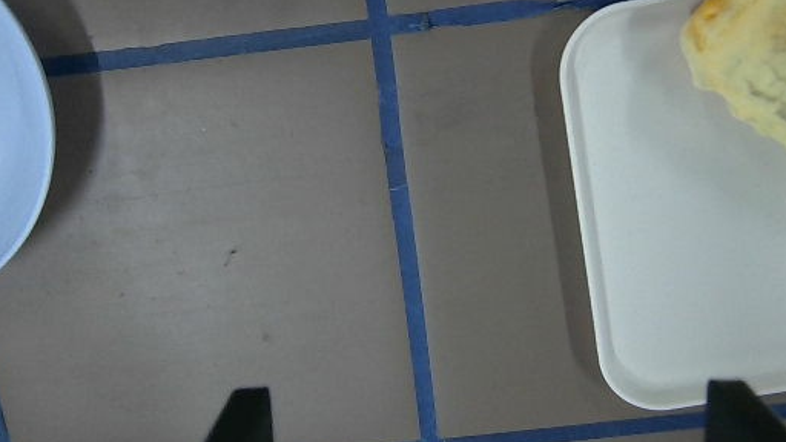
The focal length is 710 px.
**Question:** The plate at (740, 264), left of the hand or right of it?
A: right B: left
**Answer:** A

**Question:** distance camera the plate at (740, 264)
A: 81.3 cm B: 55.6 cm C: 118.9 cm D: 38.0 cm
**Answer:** D

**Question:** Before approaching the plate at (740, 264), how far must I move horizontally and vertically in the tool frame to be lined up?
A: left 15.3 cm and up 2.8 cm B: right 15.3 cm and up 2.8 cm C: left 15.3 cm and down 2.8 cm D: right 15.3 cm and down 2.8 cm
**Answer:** D

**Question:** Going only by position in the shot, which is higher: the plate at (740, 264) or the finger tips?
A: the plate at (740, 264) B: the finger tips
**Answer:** A

